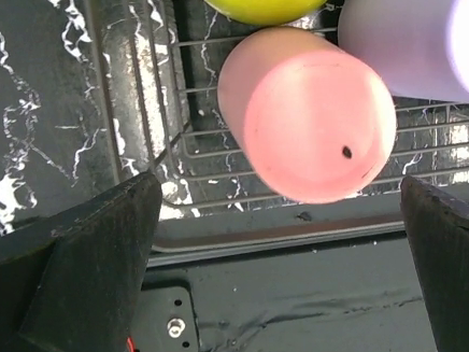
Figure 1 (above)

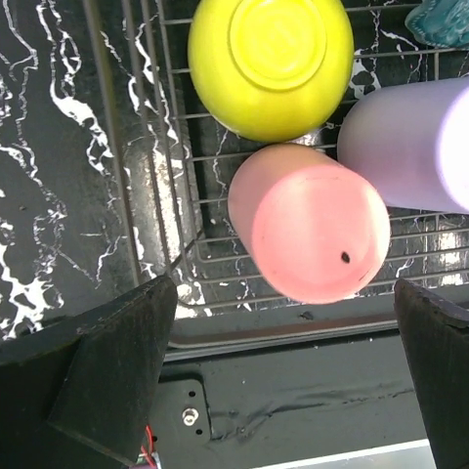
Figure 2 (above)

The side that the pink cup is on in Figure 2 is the right.
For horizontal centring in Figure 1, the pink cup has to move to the left.
